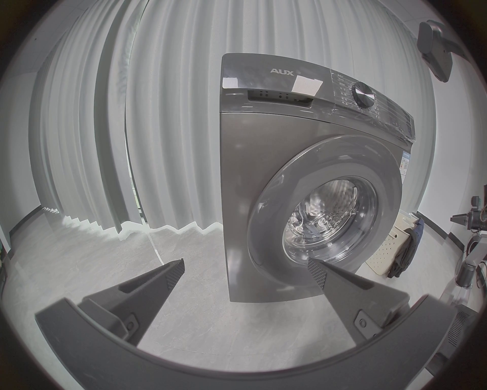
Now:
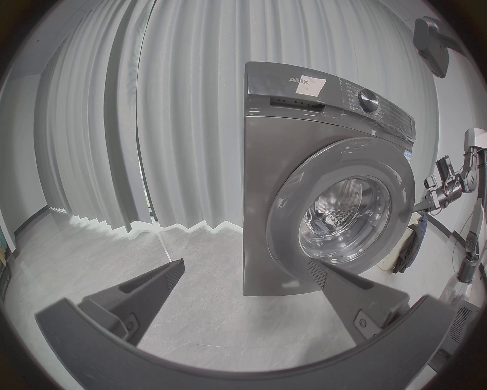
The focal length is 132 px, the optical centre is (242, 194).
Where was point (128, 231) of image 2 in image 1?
[118, 231]
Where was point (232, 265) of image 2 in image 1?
[221, 269]
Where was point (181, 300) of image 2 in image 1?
[168, 304]
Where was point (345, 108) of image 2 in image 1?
[336, 103]
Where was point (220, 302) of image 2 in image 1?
[206, 306]
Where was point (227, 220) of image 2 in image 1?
[218, 221]
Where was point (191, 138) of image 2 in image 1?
[180, 137]
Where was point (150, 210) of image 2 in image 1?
[139, 211]
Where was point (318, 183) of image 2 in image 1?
[304, 188]
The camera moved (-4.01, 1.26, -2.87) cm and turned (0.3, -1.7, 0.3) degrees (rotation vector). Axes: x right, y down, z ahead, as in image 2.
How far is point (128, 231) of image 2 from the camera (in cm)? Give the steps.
Match in image 1: (118, 231)
Lens distortion: too large to triangulate
Estimated depth ≈ 78.9 cm
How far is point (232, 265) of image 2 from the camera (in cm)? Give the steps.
Match in image 1: (221, 269)
Lens distortion: too large to triangulate
Estimated depth ≈ 71.2 cm
